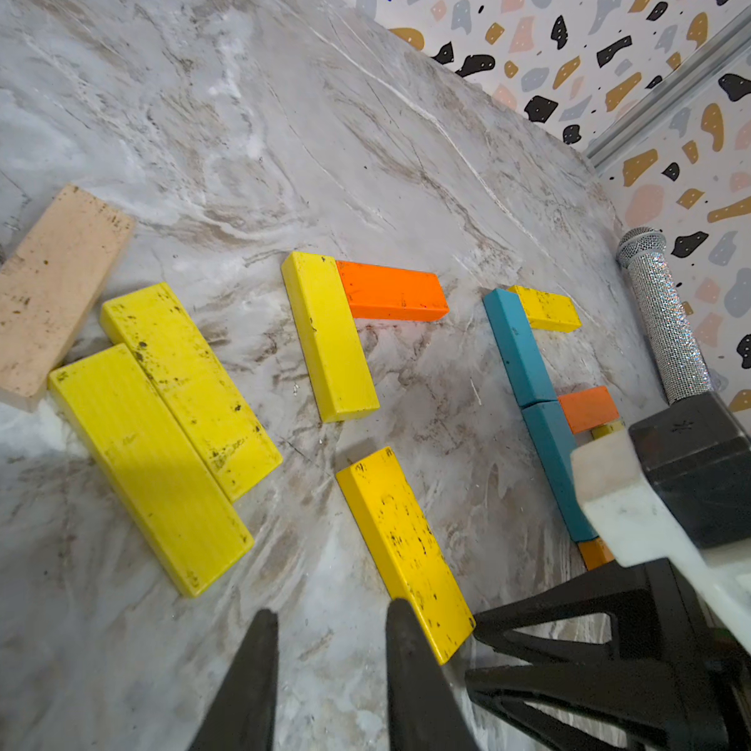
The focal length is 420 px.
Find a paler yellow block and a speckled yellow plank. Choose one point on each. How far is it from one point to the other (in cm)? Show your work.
Paler yellow block: at (172, 496), depth ≈ 15.4 cm
Speckled yellow plank: at (381, 499), depth ≈ 19.8 cm
Difference in the image plane ≈ 8.4 cm
Depth difference = 19.8 - 15.4 = 4.4 cm
Total distance = √(difference in the image plane² + depth difference²) = √(8.4² + 4.4²) = 9.5 cm
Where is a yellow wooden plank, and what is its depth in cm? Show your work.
Pixel: (343, 387)
Opposite edges: (304, 253), (352, 418)
Size in pixels = √((352 - 304)² + (418 - 253)²) = 172 px
Actual size ≈ 8.9 cm
Distance = focal length × actual size / size in pixels = 420 × 8.9 / 172 = 21.7 cm
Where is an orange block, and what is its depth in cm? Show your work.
Pixel: (385, 293)
Opposite edges: (388, 318), (395, 268)
Size in pixels = √((395 - 388)² + (318 - 268)²) = 50 px
Actual size ≈ 3.2 cm
Distance = focal length × actual size / size in pixels = 420 × 3.2 / 50 = 26.9 cm
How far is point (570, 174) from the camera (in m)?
0.60
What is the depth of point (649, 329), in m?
0.49
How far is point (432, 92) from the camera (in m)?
0.45
